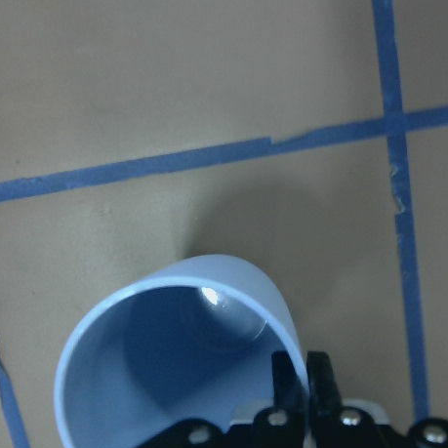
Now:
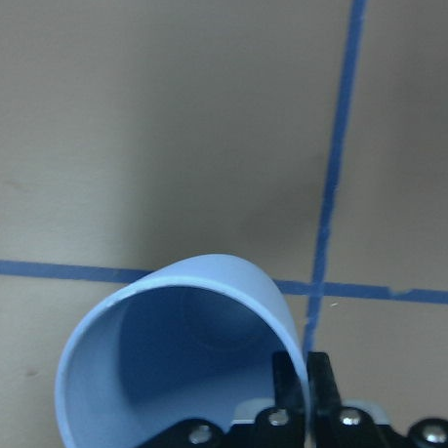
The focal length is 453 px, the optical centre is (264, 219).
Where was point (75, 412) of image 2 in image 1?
moved
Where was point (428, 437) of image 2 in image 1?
on the gripper
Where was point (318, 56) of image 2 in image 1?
out of view
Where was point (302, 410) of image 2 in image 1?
on the gripper
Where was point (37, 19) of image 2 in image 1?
out of view
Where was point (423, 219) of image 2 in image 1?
out of view
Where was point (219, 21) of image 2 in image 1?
out of view
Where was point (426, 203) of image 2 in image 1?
out of view
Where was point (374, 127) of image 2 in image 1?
out of view
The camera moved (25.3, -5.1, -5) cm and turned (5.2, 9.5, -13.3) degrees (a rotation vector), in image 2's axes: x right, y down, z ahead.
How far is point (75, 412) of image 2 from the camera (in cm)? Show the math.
Match in image 1: it moved, so can't triangulate
Estimated depth ≈ 14.7 cm
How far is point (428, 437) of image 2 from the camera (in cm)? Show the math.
Match in image 1: it moves with the camera, so can't triangulate
Estimated depth ≈ 10.3 cm
